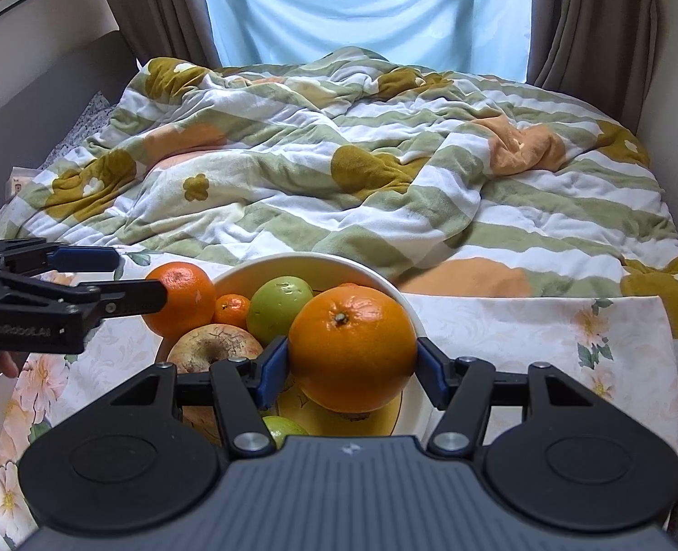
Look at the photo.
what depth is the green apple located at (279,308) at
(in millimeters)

212 millimeters

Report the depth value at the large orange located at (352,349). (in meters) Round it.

0.11 meters

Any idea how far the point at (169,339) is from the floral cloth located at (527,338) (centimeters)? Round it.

26 centimeters

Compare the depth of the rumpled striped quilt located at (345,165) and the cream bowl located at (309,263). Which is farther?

the rumpled striped quilt

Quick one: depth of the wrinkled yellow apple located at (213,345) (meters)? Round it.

0.19 meters

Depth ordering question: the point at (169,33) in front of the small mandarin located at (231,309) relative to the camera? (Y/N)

N

